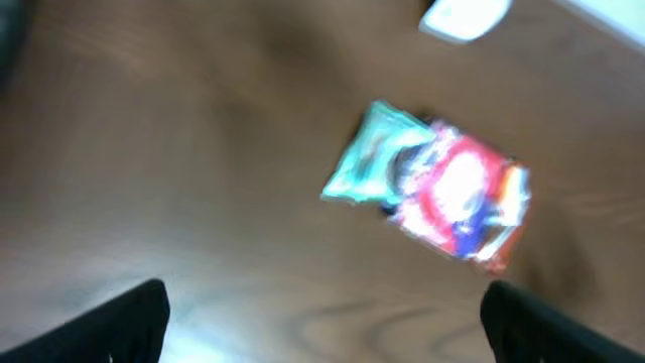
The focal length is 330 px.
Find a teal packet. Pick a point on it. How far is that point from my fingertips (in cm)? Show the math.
Where the fingertips would meet: at (321, 298), depth ~ 9.5 cm
Teal packet: at (393, 134), depth ~ 35.1 cm
Ahead = object depth - fingertip depth = 35.1 - 9.5 = 25.6 cm
Right of the fingertips ~ 7.5 cm
Down from the fingertips ~ -8.5 cm
Straight-line distance = sqrt(ahead**2 + right**2 + down**2) = sqrt(25.6**2 + 7.5**2 + (-8.5)**2) = 28.0 cm
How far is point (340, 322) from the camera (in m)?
0.37
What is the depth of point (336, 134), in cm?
38.3
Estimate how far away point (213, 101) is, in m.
0.34
